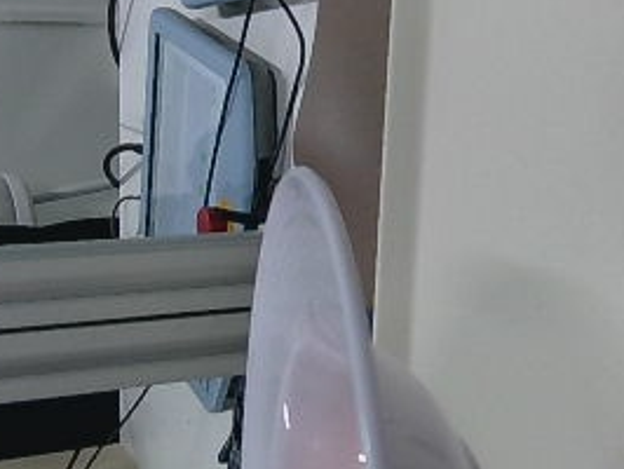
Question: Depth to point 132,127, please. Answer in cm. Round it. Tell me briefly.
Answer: Roughly 113 centimetres.

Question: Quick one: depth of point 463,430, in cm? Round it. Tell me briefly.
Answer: Its depth is about 41 centimetres.

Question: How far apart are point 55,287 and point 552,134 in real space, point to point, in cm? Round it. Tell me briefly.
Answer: Approximately 22 centimetres.

